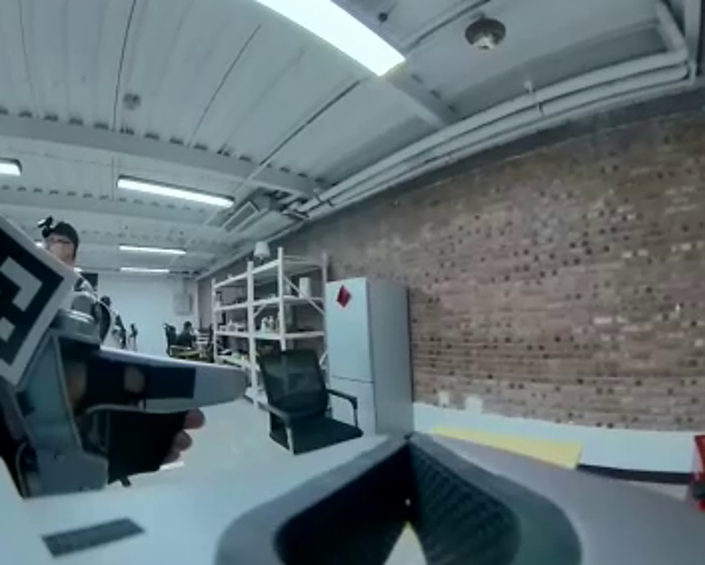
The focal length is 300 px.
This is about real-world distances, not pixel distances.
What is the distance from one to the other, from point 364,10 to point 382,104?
0.86 metres

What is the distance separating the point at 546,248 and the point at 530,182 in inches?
19.66

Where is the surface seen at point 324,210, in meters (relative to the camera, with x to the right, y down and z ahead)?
(-0.323, -0.799, 3.341)

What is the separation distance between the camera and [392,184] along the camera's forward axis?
8.966ft

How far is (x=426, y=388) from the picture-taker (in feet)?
8.01

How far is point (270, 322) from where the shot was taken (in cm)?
344.3

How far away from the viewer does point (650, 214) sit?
1204 millimetres

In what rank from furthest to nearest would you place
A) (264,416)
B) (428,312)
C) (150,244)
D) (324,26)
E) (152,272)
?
1. (152,272)
2. (150,244)
3. (264,416)
4. (428,312)
5. (324,26)

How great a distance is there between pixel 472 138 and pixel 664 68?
1300mm

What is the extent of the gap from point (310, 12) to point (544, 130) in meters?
1.70

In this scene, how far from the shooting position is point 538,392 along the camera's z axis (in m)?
1.71

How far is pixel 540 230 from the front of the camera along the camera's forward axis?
175.5cm

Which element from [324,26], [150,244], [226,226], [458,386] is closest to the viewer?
[324,26]

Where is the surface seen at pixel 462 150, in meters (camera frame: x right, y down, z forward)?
(0.818, -1.032, 2.091)

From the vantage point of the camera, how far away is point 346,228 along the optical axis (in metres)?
3.33

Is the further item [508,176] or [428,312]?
[428,312]

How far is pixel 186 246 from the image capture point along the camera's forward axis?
5.36 m

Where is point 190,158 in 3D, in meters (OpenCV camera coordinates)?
(-1.504, -1.107, 2.565)

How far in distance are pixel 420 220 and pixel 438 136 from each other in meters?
0.79

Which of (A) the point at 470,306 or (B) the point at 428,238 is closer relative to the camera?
(A) the point at 470,306

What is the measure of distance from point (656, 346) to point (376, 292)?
1944 millimetres

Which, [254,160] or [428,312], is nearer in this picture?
[428,312]

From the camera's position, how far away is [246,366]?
12.949 feet
